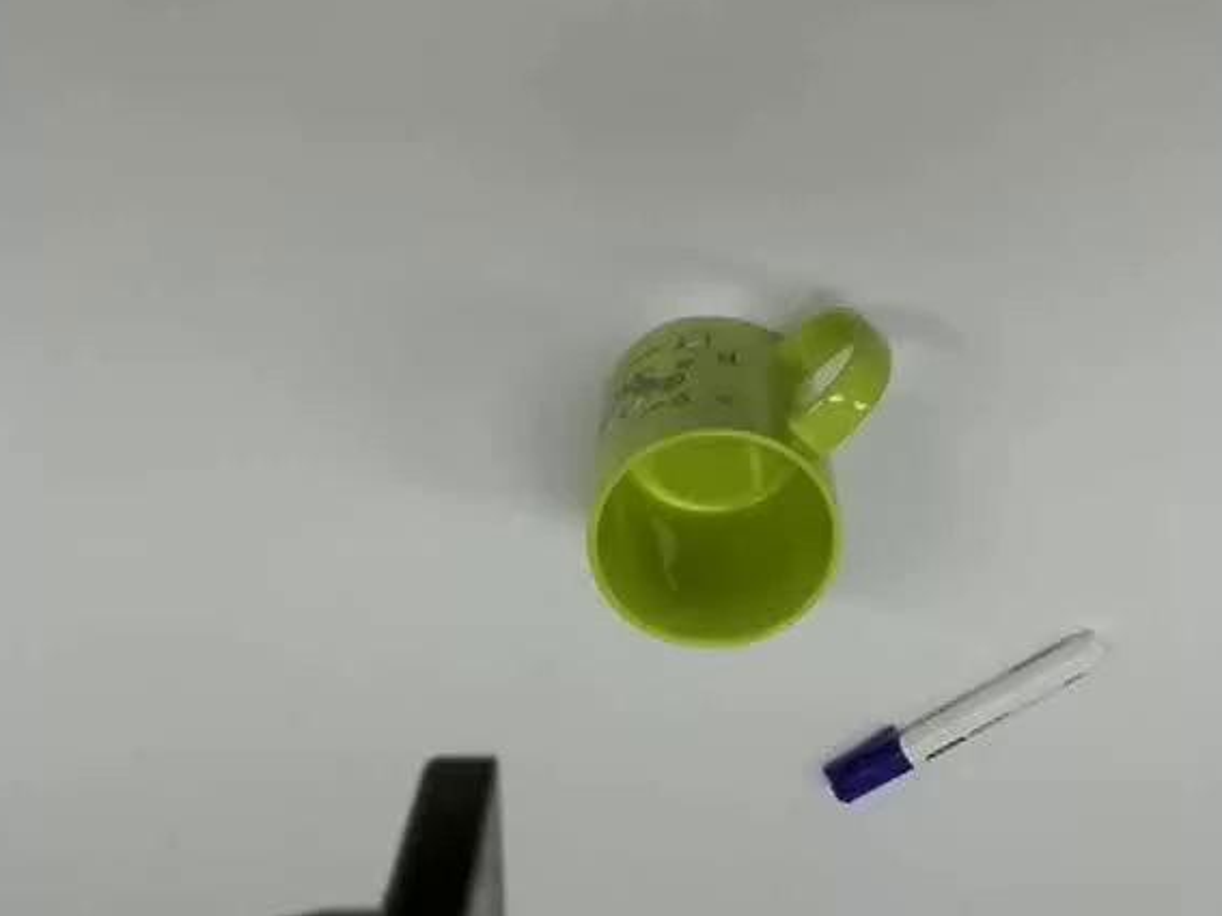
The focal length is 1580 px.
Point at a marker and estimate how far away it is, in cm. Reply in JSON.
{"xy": [901, 746], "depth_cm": 68.5}
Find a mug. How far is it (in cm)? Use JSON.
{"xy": [729, 412], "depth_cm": 51.9}
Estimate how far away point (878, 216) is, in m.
0.565
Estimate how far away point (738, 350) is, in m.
0.566
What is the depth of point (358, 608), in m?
0.671
